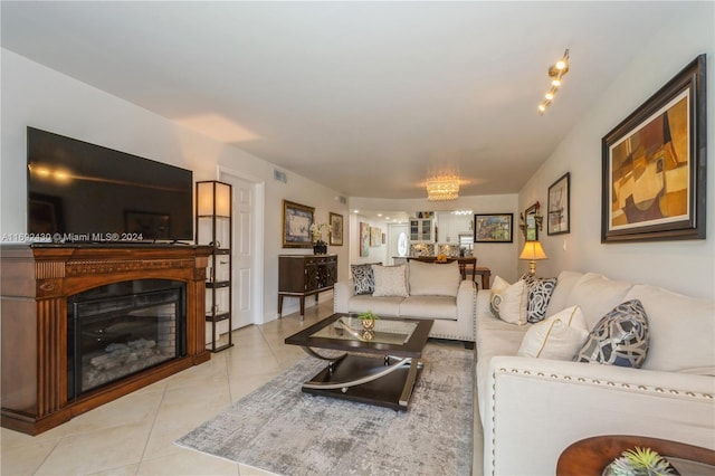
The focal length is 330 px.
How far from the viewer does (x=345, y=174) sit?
5742mm

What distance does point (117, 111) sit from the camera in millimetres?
2857

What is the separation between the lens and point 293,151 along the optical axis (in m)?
4.34

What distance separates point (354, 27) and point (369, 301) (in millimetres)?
2940

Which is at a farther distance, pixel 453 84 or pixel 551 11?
pixel 453 84

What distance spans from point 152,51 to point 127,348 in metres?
2.22

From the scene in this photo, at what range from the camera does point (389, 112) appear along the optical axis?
9.95 ft

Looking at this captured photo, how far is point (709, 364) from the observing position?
124 cm

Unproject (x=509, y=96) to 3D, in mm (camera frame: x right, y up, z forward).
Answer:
(1248, 1157, 2691)

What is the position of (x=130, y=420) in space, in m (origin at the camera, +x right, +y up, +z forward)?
(-1.48, -1.19, 2.14)

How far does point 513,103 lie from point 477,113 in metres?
0.31

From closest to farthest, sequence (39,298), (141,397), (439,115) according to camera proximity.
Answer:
(39,298) < (141,397) < (439,115)

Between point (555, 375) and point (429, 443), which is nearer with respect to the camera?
point (555, 375)

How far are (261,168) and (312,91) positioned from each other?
2.37m

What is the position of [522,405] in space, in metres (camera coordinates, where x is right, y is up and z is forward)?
(0.65, -0.66, 1.30)

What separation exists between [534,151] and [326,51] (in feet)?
10.9

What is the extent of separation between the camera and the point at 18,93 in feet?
7.34

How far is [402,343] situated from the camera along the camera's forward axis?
240 centimetres

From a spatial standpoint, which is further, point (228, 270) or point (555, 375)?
point (228, 270)

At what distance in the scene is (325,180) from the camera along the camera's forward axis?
625 centimetres

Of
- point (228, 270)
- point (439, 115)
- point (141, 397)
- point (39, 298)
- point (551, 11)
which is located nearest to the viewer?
point (551, 11)

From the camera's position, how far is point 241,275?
454 centimetres

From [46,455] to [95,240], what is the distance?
4.60 feet
